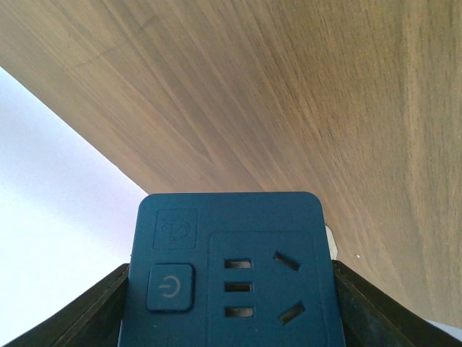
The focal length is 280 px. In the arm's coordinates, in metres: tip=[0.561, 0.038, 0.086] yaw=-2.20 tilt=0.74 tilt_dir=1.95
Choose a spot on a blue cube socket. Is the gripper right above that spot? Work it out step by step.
Blue cube socket: at (232, 269)
Where the gripper would land: (296, 135)
Offset right in the picture ≈ 0.001 m
Offset up in the picture ≈ 0.017 m (measured in the arm's xy plane; from this camera angle, the point appears below the landing spot)
Picture right, in the arm's axes = (cos(yaw), sin(yaw)) = (cos(-2.20), sin(-2.20)) = (-0.589, -0.808)
Picture up, in the arm's axes = (-sin(yaw), cos(yaw)) = (0.808, -0.589)
Move = offset right × picture right + offset up × picture up = 0.001 × (-0.589, -0.808) + 0.017 × (0.808, -0.589) = (0.013, -0.011) m
Goal = tip + move = (0.561, 0.038) + (0.013, -0.011) = (0.574, 0.027) m
Distance to move = √(0.013² + (-0.011)²) = 0.017 m
Lined up (within 0.02 m)? 0.017 < 0.02, so yes
